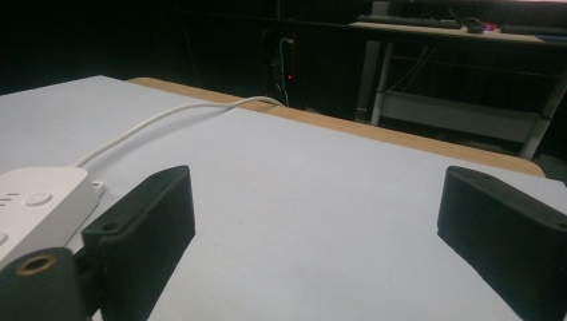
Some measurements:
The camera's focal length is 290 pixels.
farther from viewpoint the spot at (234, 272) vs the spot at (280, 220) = spot at (280, 220)
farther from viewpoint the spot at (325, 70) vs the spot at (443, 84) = spot at (325, 70)
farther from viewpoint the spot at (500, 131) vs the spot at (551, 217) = spot at (500, 131)
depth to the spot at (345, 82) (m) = 2.06
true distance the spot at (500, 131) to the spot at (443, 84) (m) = 0.50
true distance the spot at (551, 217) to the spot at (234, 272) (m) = 0.18
